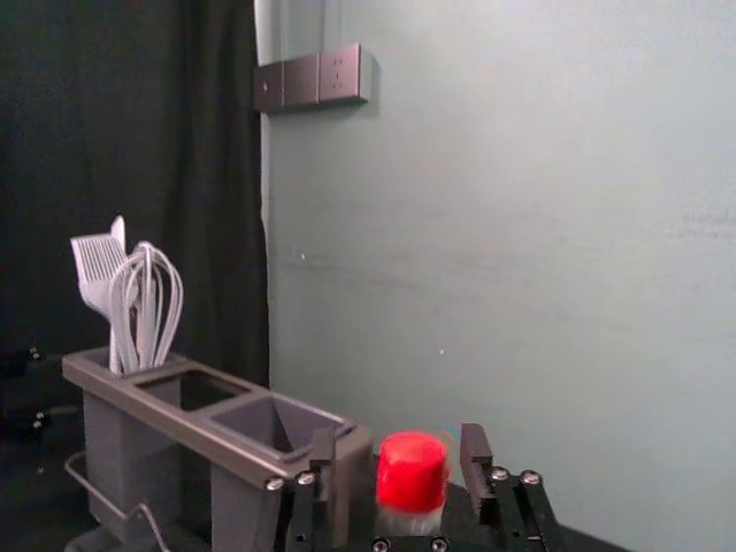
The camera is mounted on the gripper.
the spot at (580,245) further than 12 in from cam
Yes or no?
Yes.

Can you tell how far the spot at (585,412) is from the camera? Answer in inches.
Maybe 25.9 in.

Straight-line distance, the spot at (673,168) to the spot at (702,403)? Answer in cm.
They're about 30.4 cm apart.

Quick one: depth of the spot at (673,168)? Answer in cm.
57.0 cm from the camera.

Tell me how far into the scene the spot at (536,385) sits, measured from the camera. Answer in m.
The camera is 0.693 m from the spot at (536,385).

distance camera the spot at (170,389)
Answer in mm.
It's about 293 mm away.

